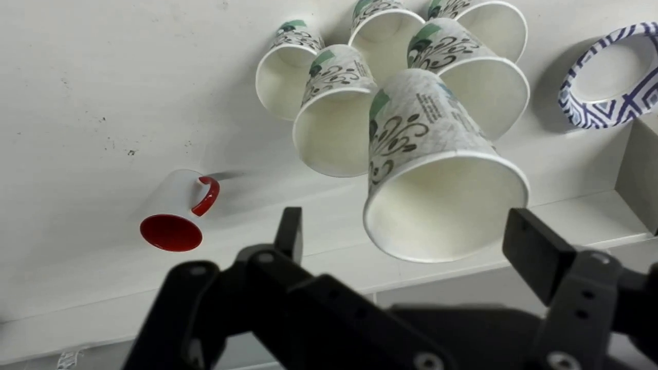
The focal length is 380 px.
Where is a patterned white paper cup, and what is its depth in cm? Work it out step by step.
Position in the image: (281, 72)
Edges: (269, 111), (304, 21)
Apparent size = √((304 − 269)² + (111 − 21)²) = 97 px
True size ≈ 11.4 cm
Distance = focal length × true size / apparent size = 380 × 11.4 / 97 = 44.7 cm
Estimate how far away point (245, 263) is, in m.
0.115
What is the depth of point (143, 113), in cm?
54.1
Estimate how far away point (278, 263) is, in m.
0.116
